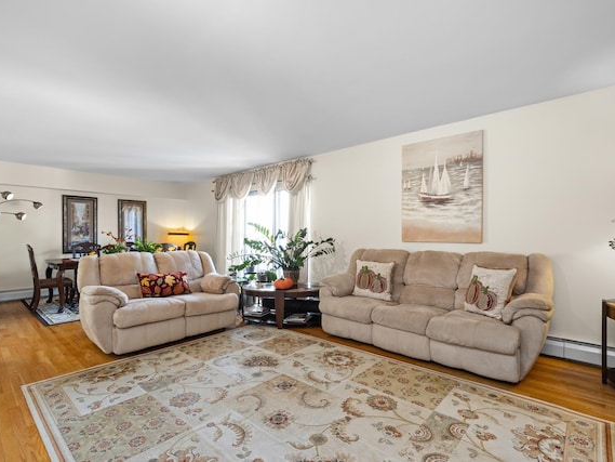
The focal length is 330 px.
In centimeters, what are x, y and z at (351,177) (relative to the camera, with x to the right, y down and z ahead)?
(63, -75, 463)

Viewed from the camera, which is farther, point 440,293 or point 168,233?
point 168,233

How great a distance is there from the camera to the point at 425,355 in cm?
294

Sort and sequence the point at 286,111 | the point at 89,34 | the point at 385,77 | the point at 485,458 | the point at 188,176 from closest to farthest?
the point at 485,458
the point at 89,34
the point at 385,77
the point at 286,111
the point at 188,176

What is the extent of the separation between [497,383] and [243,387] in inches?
78.5

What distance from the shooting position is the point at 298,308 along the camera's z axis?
4.60 metres

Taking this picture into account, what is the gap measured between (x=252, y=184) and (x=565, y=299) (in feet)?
16.0

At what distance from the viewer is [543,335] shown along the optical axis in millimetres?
2483

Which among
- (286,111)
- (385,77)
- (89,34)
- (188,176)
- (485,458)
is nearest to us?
(485,458)

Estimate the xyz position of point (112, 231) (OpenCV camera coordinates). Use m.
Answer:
(-4.09, 0.00, 6.92)

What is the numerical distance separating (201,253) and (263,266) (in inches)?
52.9

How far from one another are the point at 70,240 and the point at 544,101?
7.73 m

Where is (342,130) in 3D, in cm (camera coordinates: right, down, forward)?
(42, -121, 392)

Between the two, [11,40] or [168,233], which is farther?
[168,233]

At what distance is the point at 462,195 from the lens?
3.59m

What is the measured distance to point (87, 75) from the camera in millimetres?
2592

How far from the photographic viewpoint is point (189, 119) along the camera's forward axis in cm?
357

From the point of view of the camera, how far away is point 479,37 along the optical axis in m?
2.08

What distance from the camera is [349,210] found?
4.65 meters

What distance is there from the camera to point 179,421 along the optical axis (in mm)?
2064

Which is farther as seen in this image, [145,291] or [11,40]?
[145,291]

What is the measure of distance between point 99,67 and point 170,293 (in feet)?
7.98

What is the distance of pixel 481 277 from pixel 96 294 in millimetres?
3655
